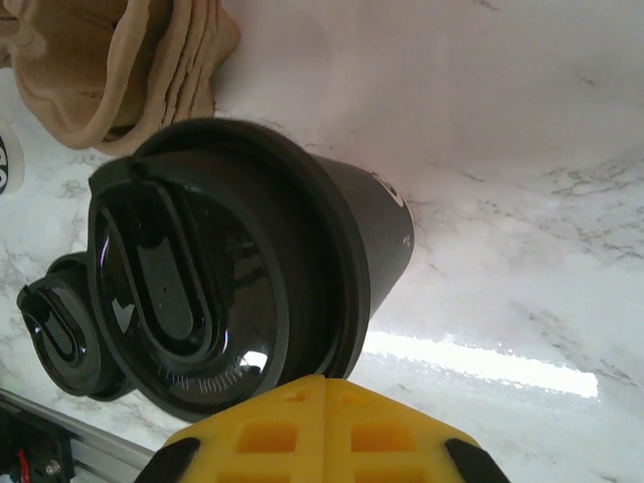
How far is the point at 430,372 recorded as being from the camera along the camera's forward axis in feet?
0.656

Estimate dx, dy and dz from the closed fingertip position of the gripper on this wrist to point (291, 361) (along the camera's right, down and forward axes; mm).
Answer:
(-7, -11, -9)

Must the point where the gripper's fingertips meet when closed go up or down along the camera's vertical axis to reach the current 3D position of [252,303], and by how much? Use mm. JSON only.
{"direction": "up", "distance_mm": 23}

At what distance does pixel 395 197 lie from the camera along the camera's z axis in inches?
7.24

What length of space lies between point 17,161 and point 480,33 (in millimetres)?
362

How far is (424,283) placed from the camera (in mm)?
194

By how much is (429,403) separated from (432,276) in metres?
0.067

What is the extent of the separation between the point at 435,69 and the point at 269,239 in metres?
0.136

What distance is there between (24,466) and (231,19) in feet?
1.561

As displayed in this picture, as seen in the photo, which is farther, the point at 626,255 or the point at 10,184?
the point at 10,184

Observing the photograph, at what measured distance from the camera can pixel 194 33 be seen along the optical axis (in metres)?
0.165

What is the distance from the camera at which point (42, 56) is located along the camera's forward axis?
206 millimetres

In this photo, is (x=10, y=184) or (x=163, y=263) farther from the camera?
(x=10, y=184)

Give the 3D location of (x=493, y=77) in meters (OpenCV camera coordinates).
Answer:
(0.072, -0.070, 0.165)

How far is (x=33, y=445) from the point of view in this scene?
0.396 meters

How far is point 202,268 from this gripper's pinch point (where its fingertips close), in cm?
4.2

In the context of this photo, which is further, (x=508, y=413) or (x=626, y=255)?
(x=508, y=413)

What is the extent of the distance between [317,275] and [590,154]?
0.435ft

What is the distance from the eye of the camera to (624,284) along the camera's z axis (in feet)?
0.513

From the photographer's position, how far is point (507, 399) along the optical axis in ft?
0.606

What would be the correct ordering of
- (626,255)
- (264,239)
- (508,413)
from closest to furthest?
(264,239), (626,255), (508,413)

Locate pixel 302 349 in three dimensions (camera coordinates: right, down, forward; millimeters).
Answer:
(-4, 23, 86)

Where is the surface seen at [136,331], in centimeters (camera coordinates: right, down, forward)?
(-5.3, 2.5, 11.3)

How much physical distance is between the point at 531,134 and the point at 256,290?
137mm

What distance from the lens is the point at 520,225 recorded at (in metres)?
0.170

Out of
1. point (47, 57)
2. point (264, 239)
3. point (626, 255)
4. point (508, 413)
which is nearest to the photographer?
point (264, 239)

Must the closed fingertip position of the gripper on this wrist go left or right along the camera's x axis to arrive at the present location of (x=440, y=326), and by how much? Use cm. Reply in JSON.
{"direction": "right", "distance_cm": 5.7}
